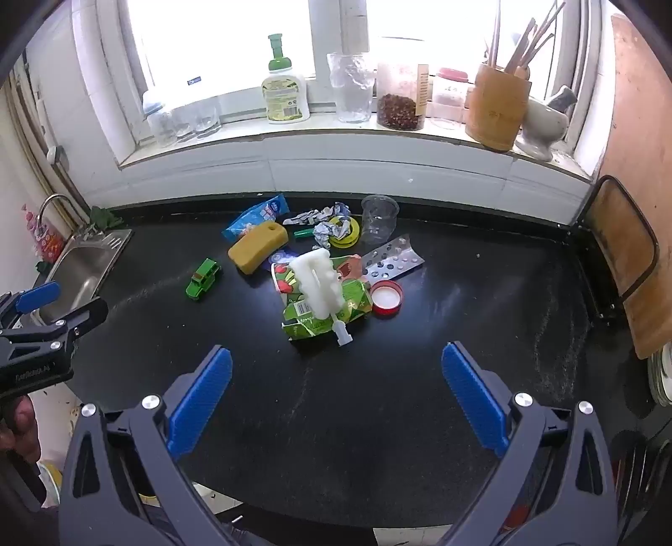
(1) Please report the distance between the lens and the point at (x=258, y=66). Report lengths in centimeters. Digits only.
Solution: 35.6
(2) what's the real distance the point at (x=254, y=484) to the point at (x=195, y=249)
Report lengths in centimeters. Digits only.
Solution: 44.2
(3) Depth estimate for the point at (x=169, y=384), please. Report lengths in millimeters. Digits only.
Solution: 311
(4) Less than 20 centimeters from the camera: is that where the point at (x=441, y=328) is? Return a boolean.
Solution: False
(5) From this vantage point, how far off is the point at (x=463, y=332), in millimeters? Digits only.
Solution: 343
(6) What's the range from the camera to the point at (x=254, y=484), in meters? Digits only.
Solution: 0.233
